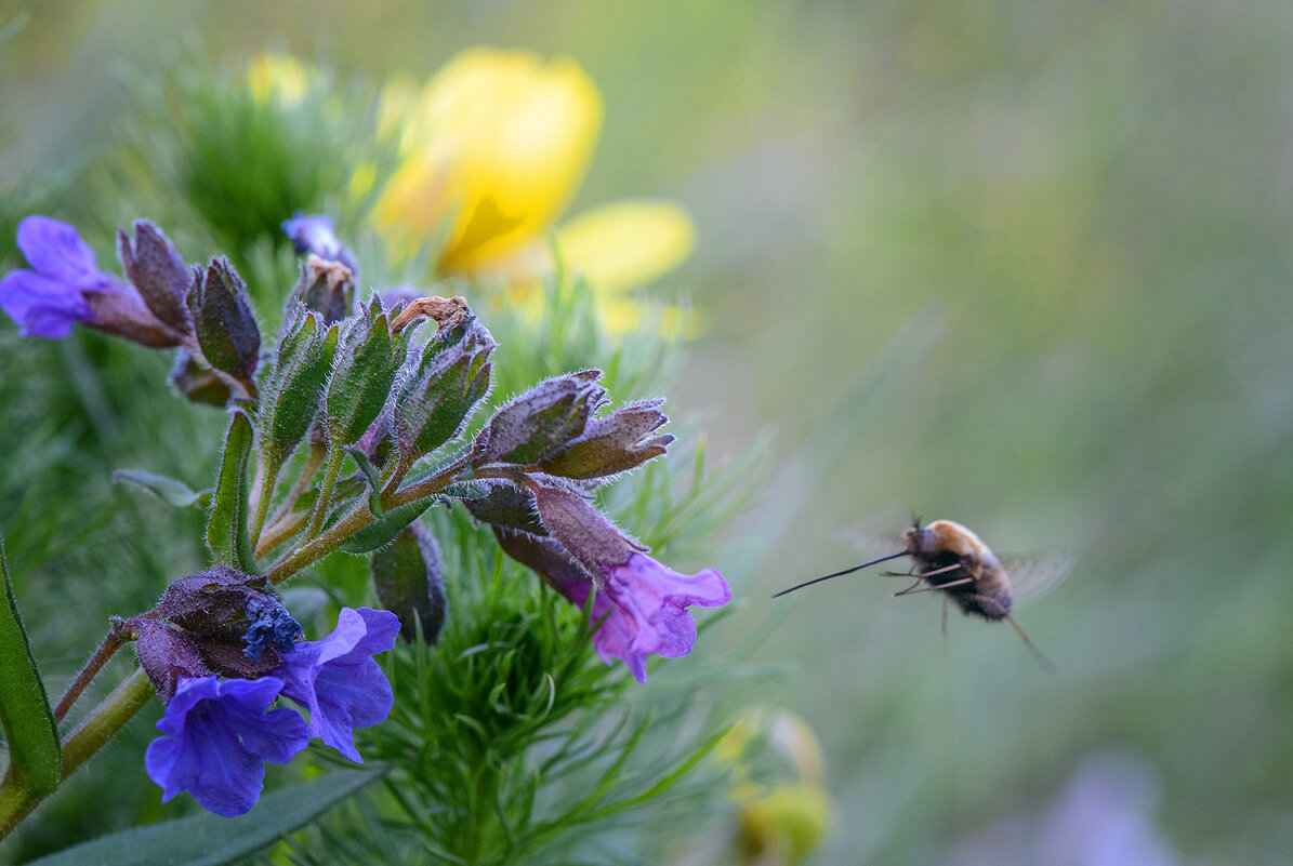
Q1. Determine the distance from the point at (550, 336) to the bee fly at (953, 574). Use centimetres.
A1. About 4.7cm.

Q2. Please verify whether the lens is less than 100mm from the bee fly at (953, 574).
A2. No.

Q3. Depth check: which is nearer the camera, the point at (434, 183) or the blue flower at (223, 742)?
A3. The blue flower at (223, 742).

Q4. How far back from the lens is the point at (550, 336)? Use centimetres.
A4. About 16.9cm.

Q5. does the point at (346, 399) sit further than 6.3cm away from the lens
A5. Yes.

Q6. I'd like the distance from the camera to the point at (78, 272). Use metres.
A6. About 0.140m.

